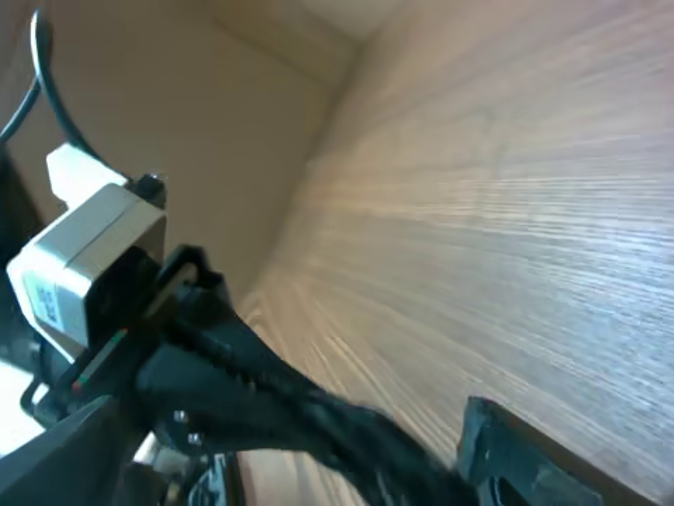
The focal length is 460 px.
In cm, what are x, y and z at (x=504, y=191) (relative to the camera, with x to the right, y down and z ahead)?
(11.6, -4.3, 32.8)

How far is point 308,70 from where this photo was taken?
0.920m

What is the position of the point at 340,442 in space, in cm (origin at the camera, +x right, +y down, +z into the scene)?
(0.1, 6.6, 16.1)

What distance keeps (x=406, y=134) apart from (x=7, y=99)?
779 millimetres

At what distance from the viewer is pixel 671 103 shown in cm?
24.1

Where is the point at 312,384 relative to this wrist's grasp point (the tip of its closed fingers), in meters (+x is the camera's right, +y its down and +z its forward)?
(-0.002, 0.017, 0.085)

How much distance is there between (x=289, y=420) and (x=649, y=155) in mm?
218

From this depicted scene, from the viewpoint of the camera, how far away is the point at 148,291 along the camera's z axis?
0.607 feet

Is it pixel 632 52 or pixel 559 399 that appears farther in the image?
pixel 632 52

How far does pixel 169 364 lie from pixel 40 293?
5.5cm

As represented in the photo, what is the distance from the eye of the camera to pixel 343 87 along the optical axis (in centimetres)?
90.5

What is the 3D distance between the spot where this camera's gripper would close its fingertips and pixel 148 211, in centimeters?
8.6

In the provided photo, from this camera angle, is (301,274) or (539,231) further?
(301,274)

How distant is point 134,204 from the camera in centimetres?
14.0

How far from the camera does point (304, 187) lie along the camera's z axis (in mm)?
860

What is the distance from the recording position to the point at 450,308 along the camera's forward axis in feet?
1.075

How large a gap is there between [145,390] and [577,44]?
1.133 ft

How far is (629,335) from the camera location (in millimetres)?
210

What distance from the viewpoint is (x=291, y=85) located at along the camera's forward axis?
36.10 inches

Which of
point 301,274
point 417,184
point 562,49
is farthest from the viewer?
point 301,274

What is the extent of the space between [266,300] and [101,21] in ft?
2.022

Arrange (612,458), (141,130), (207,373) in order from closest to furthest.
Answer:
(207,373) → (612,458) → (141,130)

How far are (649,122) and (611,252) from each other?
7.3cm

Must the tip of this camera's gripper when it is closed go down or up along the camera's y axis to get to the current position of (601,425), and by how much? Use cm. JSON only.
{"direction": "down", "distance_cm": 3.9}

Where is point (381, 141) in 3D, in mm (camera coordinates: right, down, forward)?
(56, -144, 594)

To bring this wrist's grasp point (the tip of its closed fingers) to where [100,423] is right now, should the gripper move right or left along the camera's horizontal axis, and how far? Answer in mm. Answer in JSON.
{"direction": "left", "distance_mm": 35}

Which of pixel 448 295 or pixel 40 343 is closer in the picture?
pixel 40 343
